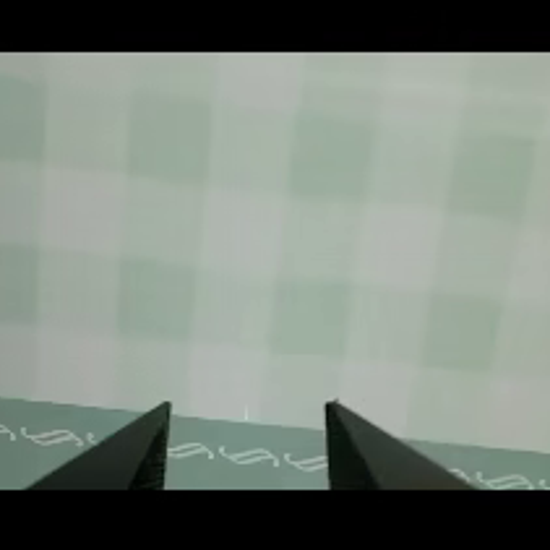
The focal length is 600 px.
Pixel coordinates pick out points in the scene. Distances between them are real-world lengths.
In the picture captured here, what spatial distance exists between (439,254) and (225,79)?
142mm

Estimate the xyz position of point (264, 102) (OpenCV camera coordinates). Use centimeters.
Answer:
(-0.5, -8.6, 30.4)

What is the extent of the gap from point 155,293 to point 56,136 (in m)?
0.092

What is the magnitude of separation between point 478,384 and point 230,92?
0.670 feet

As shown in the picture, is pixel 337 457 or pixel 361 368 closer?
pixel 337 457

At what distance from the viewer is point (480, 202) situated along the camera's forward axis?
318 millimetres

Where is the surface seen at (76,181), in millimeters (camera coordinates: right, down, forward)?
(-100, -48, 300)

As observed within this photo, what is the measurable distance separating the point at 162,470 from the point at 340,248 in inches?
6.70

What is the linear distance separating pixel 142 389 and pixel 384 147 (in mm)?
180

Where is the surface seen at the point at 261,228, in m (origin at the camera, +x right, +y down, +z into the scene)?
(-0.007, -0.024, 0.312)

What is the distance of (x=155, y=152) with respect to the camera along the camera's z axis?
0.302m

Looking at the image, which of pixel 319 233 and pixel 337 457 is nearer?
pixel 337 457

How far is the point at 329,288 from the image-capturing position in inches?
12.57

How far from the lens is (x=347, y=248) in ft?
1.041

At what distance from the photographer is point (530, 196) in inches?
12.56

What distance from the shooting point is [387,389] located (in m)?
0.329

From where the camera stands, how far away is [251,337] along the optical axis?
32.0cm

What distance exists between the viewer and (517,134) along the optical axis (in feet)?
1.030

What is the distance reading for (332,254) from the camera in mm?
317

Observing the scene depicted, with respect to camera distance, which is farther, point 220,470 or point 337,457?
point 220,470

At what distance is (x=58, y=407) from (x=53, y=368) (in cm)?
2.2
